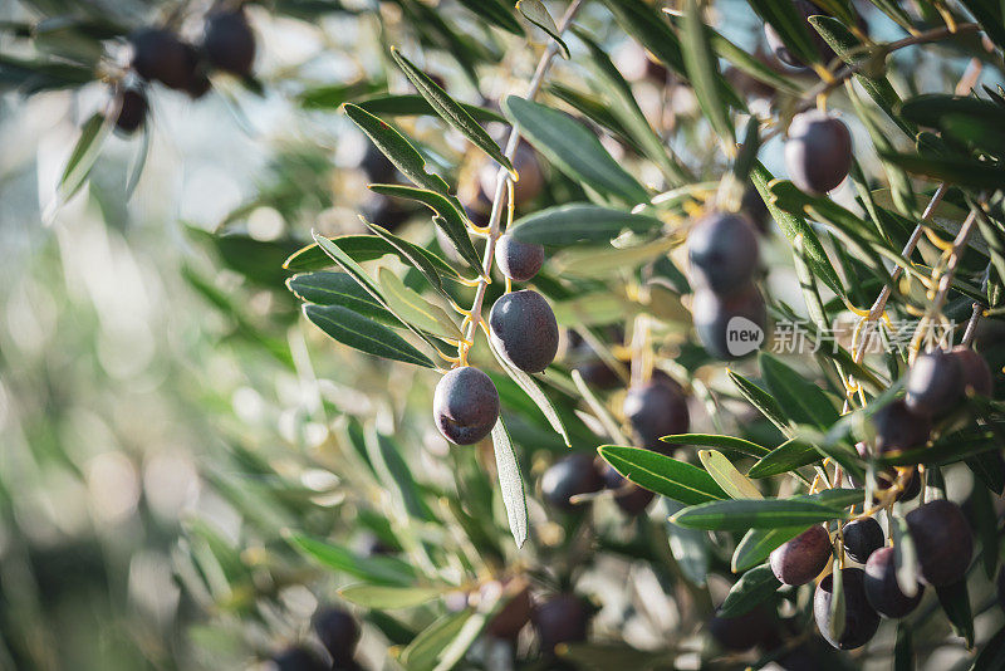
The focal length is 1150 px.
What's the z-distance of pixel [534, 336] from the camera, in centimeters?
30.4

What's the z-distance of the olive stem located at [944, 282] from the camera, in centimeters?
29.0

What's the z-distance of the narrow pointed leaf located at [755, 514] from the camera, in centimeters?
28.8

What's the z-distance of the olive fruit cluster located at [725, 284] from the camera, in centimeters?
26.6

